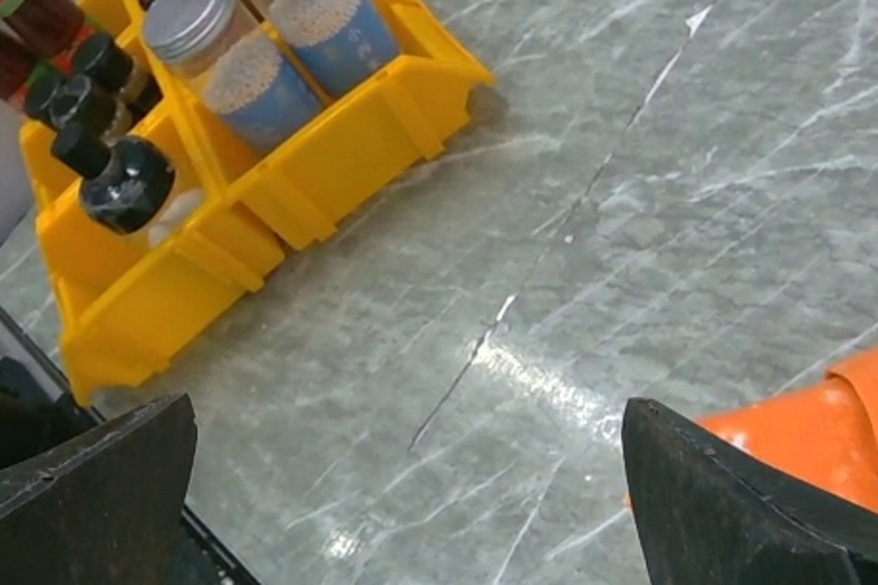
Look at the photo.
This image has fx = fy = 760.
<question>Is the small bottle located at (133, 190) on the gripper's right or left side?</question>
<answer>Left.</answer>
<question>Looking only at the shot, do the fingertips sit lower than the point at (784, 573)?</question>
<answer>No.</answer>
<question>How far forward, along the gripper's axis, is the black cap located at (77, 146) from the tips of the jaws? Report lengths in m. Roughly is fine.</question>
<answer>0.26 metres.</answer>
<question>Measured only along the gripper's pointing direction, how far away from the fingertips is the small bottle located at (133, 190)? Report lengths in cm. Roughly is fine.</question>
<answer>25 centimetres.</answer>
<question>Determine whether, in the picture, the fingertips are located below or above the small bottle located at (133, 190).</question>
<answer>Below.</answer>
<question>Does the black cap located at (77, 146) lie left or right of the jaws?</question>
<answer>Left.</answer>
